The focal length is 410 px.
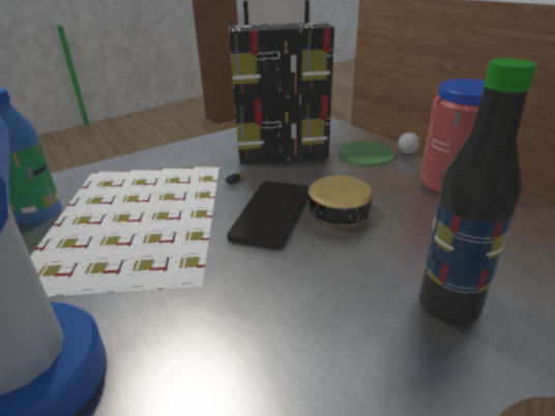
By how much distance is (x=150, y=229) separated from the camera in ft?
1.734

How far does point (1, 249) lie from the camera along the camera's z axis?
25.9 centimetres

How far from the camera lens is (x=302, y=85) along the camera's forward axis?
632 millimetres

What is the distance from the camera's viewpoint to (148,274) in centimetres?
45.2

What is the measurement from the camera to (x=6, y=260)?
0.864 ft

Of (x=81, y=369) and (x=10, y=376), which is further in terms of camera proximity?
(x=81, y=369)

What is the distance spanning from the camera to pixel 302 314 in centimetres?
39.6

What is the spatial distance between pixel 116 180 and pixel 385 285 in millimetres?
450

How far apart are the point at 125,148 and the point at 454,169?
2595 mm

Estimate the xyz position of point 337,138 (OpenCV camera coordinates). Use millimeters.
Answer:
(115, -136, 781)

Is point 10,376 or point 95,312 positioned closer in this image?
point 10,376

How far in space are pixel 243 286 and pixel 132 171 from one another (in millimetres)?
351

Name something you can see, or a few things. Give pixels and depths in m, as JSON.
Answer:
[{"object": "ball", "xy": [408, 143], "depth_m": 0.689}, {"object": "phone", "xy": [269, 215], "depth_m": 0.534}, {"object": "box", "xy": [282, 90], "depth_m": 0.632}]

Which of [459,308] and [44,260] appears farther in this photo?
[44,260]

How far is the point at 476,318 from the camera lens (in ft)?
1.249

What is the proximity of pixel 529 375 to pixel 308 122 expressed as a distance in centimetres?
46.1

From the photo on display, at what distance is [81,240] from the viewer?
0.511 m

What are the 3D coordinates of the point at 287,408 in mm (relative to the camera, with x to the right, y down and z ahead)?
(8, 154, 314)
